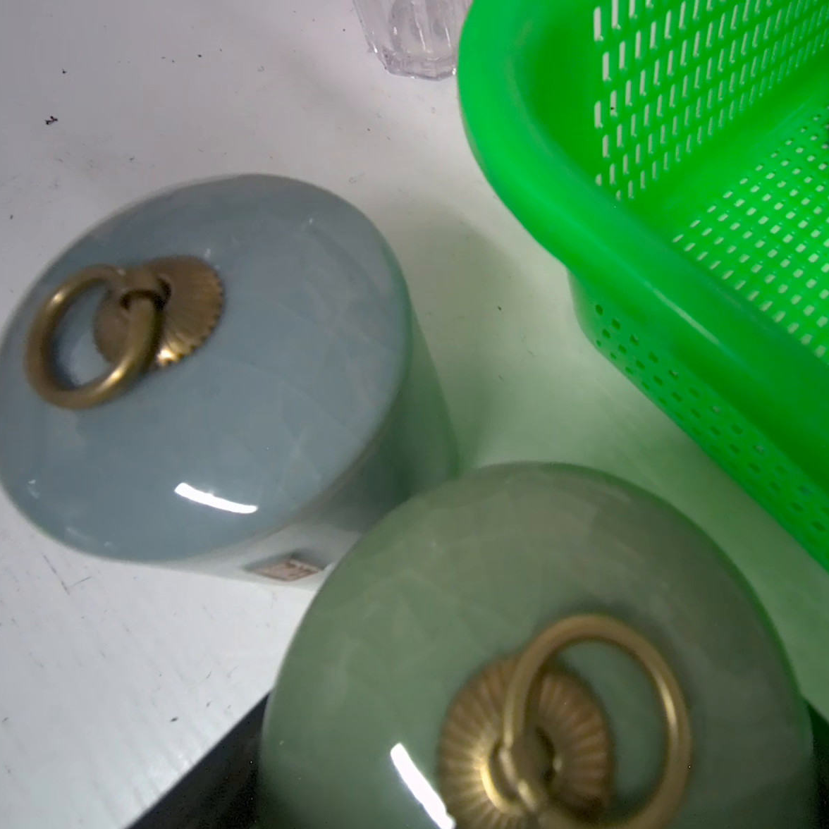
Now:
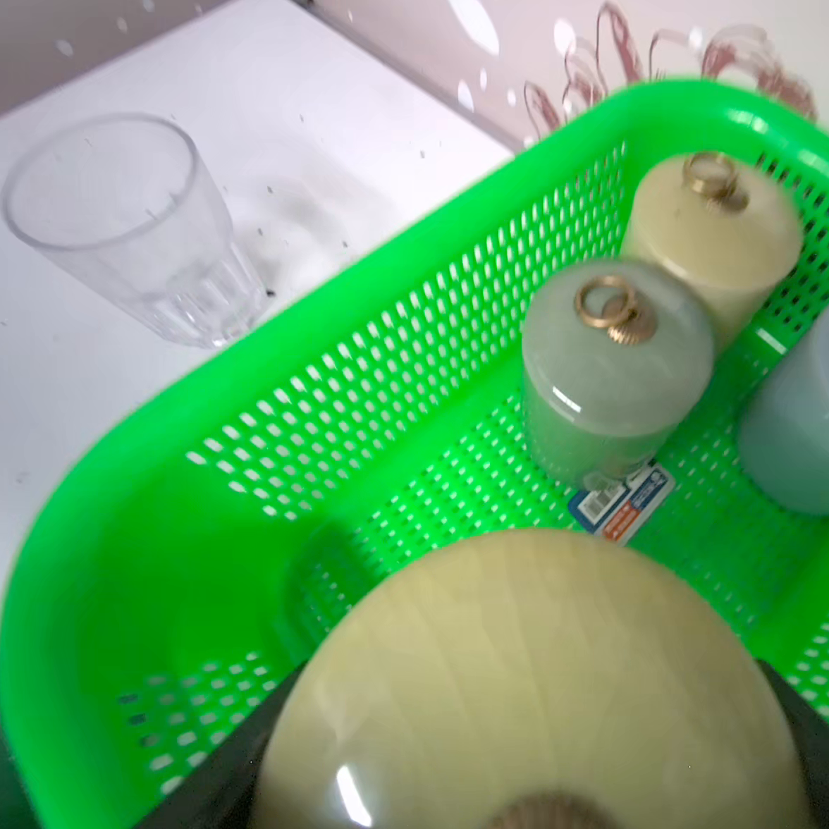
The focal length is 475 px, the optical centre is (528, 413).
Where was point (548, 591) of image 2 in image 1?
moved
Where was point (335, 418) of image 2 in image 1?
[690, 61]
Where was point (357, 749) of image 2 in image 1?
moved
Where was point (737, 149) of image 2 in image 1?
out of view
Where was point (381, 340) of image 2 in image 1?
out of view
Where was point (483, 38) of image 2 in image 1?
out of view
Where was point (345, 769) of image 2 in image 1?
moved
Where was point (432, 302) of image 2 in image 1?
out of view
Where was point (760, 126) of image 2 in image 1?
out of view
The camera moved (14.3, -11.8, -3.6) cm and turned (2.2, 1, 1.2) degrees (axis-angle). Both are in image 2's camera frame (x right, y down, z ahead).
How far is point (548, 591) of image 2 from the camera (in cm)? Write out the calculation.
In image 1: it moved, so can't triangulate
Depth ≈ 7.0 cm
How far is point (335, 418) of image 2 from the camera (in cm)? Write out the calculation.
In image 1: (690, 61)
Lens distortion: small, but non-square pixels can throw off triangulation
Depth ≈ 21.4 cm
